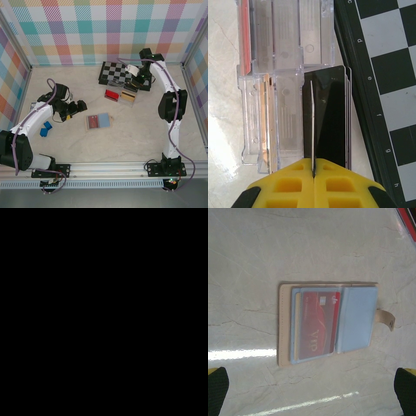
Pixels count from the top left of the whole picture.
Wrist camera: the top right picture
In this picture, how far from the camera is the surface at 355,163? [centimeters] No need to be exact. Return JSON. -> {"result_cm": 22}
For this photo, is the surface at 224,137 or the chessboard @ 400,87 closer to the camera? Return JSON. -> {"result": "chessboard @ 400,87"}
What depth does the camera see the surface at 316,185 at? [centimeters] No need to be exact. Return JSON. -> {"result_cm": 6}
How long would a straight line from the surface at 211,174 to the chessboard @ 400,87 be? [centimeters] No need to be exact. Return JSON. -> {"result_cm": 26}
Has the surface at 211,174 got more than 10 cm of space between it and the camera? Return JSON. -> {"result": true}
